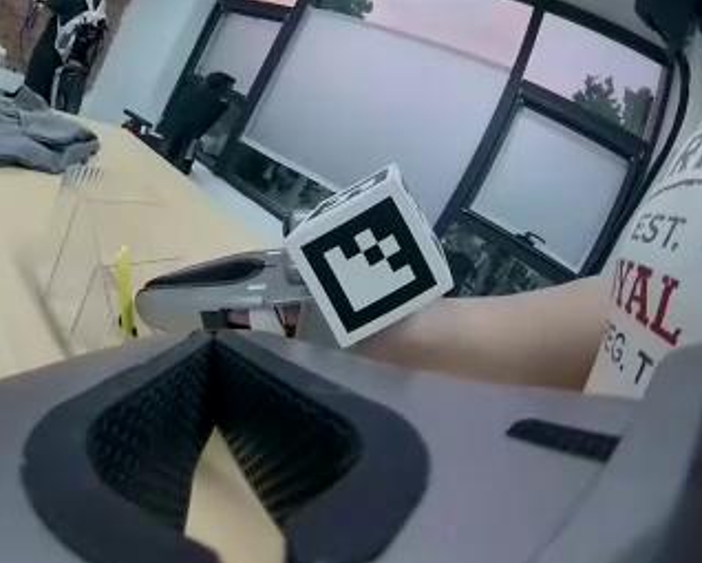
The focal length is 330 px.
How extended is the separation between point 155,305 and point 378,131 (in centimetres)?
235.5

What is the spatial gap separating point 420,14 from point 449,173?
1.18m

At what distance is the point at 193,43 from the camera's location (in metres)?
2.41

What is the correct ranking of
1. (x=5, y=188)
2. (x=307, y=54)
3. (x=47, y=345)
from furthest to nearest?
(x=307, y=54) > (x=5, y=188) > (x=47, y=345)

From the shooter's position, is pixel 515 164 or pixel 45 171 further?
pixel 515 164

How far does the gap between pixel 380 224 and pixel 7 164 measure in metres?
0.51

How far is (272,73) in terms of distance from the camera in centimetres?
235.5

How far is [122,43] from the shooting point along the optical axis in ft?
7.77

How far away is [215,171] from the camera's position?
2.60m

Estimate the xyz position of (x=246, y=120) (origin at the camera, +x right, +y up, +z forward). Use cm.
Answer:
(-81.3, 133.0, 247.7)

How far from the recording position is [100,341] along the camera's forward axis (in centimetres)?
20.2

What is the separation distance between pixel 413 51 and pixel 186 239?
2341 millimetres

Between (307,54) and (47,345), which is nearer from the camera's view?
(47,345)

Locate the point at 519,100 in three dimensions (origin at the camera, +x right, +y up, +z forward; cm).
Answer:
(115.4, 103.5, 200.0)

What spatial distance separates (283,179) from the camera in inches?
100.42

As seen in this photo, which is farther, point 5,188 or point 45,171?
point 45,171

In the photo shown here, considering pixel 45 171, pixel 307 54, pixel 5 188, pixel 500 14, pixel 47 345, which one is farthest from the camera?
pixel 307 54

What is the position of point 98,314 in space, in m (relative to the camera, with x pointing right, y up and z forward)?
(-0.170, -0.035, 0.195)

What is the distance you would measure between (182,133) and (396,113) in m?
1.53

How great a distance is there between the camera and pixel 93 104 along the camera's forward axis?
2599mm

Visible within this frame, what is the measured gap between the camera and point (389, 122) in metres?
2.25

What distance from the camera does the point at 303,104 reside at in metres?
2.37

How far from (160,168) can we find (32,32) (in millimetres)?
3225
